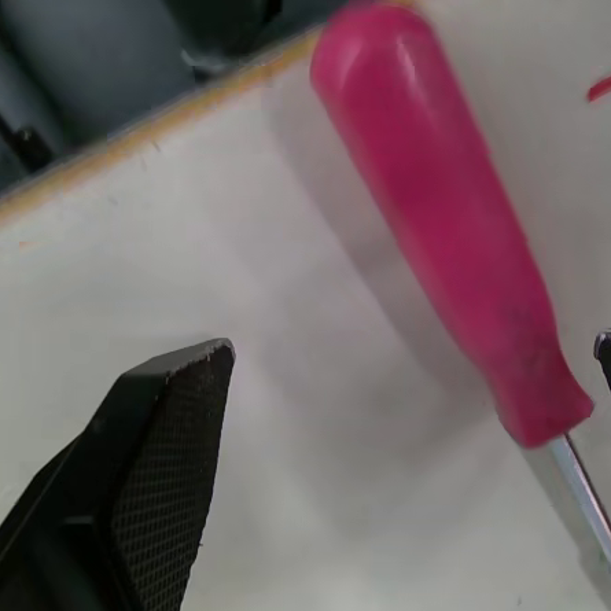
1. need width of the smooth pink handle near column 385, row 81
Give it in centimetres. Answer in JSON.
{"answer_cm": 2.0}
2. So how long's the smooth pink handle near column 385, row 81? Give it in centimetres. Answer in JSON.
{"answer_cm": 8.5}
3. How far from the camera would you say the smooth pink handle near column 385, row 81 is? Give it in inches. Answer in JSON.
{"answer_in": 3.1}
